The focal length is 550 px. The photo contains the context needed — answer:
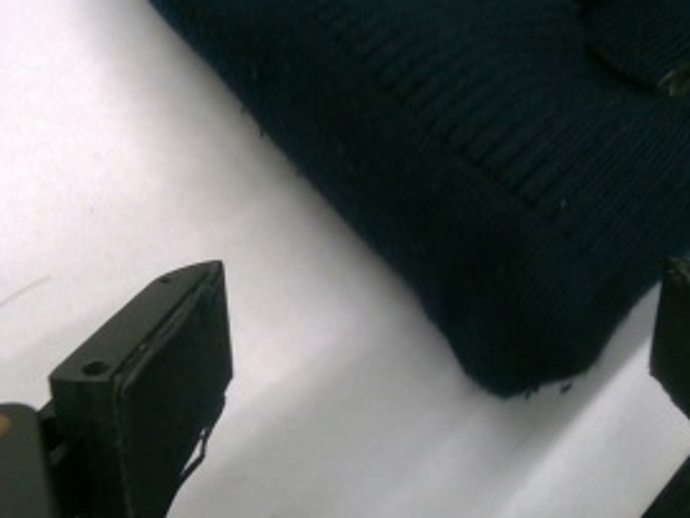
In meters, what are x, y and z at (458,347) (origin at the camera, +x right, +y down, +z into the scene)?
(0.028, 0.022, 0.133)

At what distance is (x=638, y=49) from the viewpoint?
0.18 metres

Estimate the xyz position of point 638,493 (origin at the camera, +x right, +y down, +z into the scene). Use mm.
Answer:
(70, 56, 125)

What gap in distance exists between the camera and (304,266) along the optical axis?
0.15 m

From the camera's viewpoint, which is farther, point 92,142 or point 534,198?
point 92,142

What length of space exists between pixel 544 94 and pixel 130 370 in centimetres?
11.7

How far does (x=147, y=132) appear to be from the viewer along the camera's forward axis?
0.561 feet

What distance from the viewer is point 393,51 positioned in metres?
0.14

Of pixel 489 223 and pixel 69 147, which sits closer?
pixel 489 223

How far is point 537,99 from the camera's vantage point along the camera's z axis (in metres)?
0.14

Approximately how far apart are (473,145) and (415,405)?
0.211ft

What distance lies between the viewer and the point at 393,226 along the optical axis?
137 millimetres

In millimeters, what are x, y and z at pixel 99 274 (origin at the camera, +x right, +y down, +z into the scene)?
(-63, 4, 146)

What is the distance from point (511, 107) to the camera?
133mm

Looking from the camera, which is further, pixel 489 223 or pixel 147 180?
pixel 147 180

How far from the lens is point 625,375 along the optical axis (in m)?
0.14

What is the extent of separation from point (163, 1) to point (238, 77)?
4.2cm

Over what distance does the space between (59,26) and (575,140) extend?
172mm

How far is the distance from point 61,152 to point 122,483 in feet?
0.42

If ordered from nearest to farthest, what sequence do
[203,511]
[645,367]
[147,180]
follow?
[203,511] → [645,367] → [147,180]

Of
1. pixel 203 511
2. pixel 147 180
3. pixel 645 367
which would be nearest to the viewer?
pixel 203 511

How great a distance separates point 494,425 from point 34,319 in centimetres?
11.5

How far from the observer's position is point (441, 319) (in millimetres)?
136
